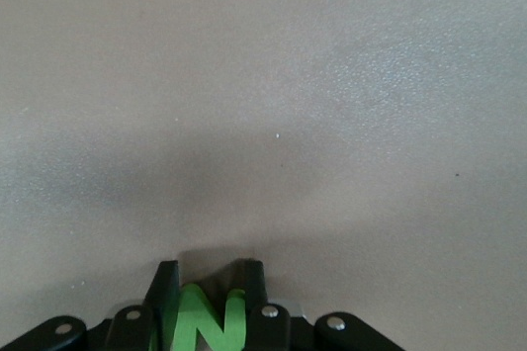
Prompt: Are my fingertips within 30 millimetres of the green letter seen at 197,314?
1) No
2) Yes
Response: 2

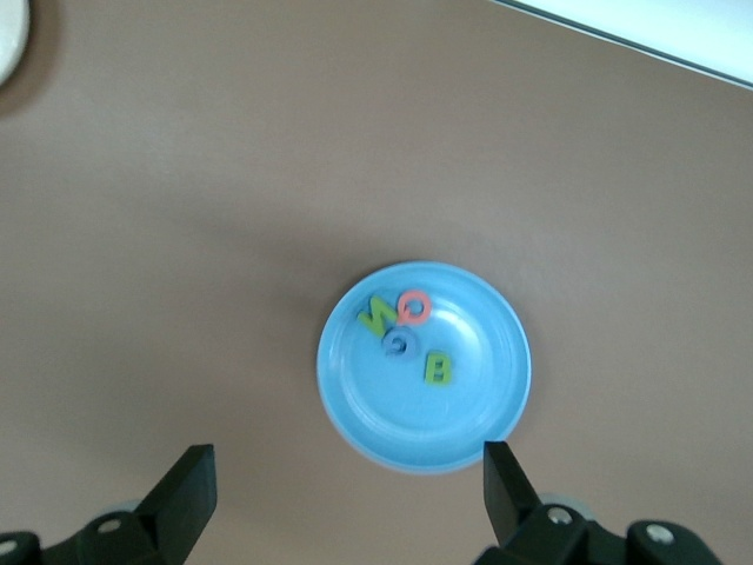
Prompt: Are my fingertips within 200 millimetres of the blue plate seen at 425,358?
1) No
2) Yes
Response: 1

